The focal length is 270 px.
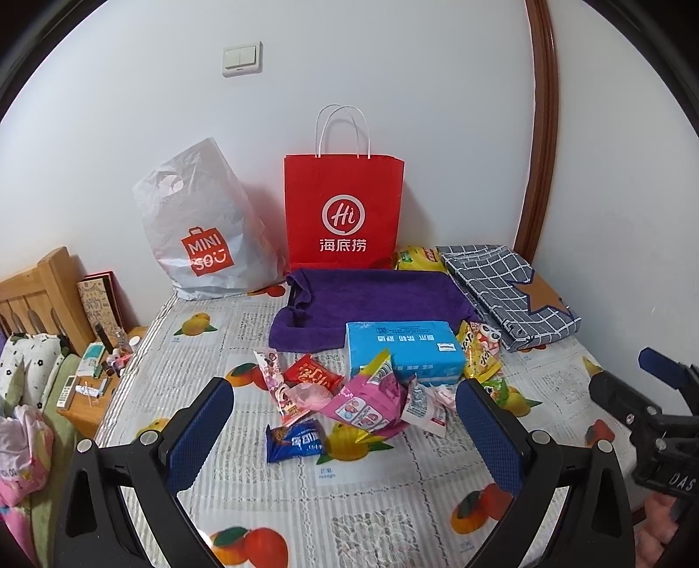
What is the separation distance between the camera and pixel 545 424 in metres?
0.273

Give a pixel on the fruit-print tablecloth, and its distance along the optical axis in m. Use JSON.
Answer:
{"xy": [371, 515], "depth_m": 0.204}

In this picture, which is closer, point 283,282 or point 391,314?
point 391,314

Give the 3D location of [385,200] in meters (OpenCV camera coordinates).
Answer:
(0.080, -0.203, 0.500)

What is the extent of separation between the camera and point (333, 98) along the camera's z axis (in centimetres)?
46.2

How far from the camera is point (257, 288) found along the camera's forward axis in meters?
0.551

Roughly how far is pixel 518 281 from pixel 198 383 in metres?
0.711

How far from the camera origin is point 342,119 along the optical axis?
1.623ft

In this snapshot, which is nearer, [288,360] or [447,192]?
[288,360]

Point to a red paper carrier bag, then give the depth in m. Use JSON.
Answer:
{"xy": [343, 210], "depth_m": 0.508}

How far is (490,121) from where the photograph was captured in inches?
20.08

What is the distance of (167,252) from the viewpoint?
45.5 centimetres

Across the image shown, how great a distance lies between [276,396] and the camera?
12.30 inches

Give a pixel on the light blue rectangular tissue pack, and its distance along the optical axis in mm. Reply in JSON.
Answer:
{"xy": [403, 353], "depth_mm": 327}

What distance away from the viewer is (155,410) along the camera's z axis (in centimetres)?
28.1

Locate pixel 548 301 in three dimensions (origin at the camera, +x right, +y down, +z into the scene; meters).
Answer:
(0.474, -0.005, 0.495)

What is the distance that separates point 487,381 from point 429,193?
0.492m

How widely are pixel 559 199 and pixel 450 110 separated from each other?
0.398 meters

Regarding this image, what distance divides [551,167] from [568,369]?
0.570m

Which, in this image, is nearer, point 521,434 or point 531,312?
point 521,434
